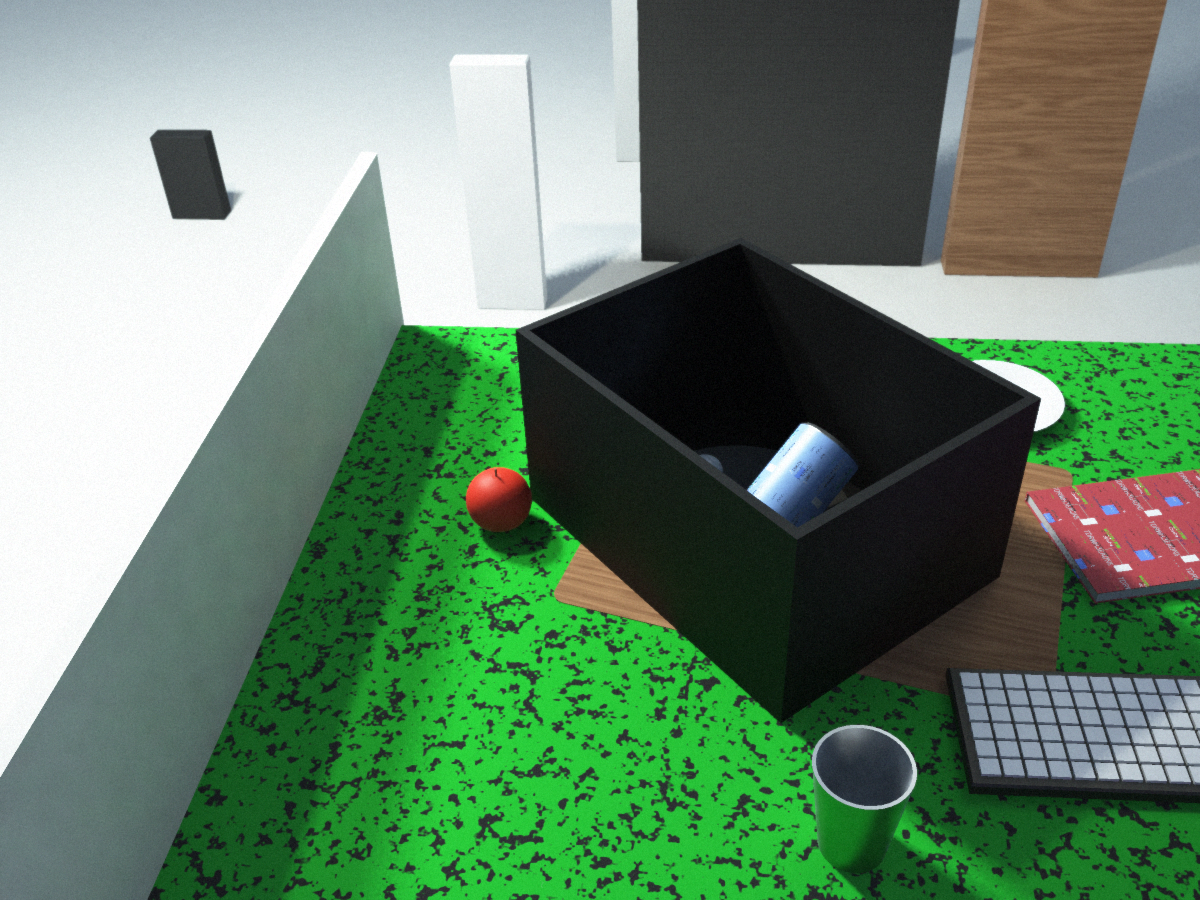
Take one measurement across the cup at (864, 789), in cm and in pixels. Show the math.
Actual size ≈ 11.5 cm
Opposite edges: (864, 725), (864, 872)
Size in pixels = 872 - 725 = 147 px
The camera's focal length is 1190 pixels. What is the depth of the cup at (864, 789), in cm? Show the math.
Depth = focal length · actual size / size in pixels = 1190 · 11.5 / 147 = 93.1 cm
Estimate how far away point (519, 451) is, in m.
1.386
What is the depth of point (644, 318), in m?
1.272
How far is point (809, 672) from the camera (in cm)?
104.3
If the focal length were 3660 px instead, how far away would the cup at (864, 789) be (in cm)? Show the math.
Depth = focal length · actual size / size in pixels = 3660 · 11.5 / 147 = 286.3 cm
